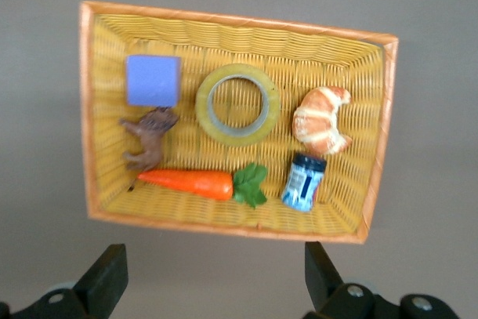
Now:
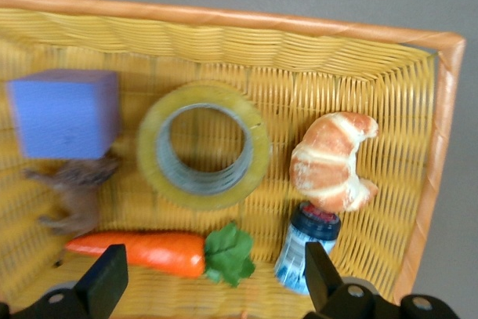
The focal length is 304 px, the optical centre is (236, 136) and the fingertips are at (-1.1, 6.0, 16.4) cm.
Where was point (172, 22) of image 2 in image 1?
[224, 24]
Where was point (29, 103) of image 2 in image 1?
[136, 70]
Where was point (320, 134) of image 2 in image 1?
[312, 98]
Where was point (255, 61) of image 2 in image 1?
[270, 52]
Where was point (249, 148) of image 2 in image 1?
[266, 105]
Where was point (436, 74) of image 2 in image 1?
[384, 61]
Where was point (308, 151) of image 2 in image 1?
[304, 110]
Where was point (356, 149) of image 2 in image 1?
[336, 111]
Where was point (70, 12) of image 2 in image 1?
[166, 17]
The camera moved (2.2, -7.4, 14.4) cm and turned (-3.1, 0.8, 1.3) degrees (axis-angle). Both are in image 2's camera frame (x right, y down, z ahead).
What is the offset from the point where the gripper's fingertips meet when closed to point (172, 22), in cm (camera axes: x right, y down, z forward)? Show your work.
Same point in image 1: (224, 24)
Lens distortion: small
With the camera's turn undone = (224, 24) rotated by (3.1, -0.8, -1.3) degrees = (217, 5)
Shift in x = 217 - 172 = 45 px
Pixels from centre = 217 - 236 = -19 px
Depth = (focal length * move right - pixels from centre * move ahead) / shift = (304 * 2.2 - (-19) * 14.4) / 45 = (668.8 - (-273.6)) / 45 = 942.4 / 45 = 20.9 cm
Right of the camera = (x - centre x) * depth / focal length = (172 - 236) * 20.9 / 304 = -4.4 cm
Down from the camera = (y - centre y) * depth / focal length = (22 - 136) * 20.9 / 304 = -7.8 cm
Offset = (right, down, depth) - fingertips = (-4.4, -7.8, 20.9) - (-1.1, 6.0, 16.4) = (-3.3, -13.8, 4.5) cm
Would the fingertips close on that exact spot? no
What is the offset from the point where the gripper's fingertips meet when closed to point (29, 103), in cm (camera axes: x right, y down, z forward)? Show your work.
Same point in image 1: (136, 70)
Lens distortion: small
With the camera's turn undone = (136, 70) rotated by (3.1, -0.8, -1.3) degrees = (128, 55)
Shift in x = 128 - 29 = 99 px
Pixels from centre = 128 - 236 = -108 px
Depth = (focal length * move right - pixels from centre * move ahead) / shift = (304 * 2.2 - (-108) * 14.4) / 99 = (668.8 - (-1555.2)) / 99 = 2224 / 99 = 22.5 cm
Right of the camera: about -15.5 cm
Down from the camera: about -2.5 cm
Offset = (right, down, depth) - fingertips = (-15.5, -2.5, 22.5) - (-1.1, 6.0, 16.4) = (-14.4, -8.5, 6.1) cm
Would the fingertips close on that exact spot? no
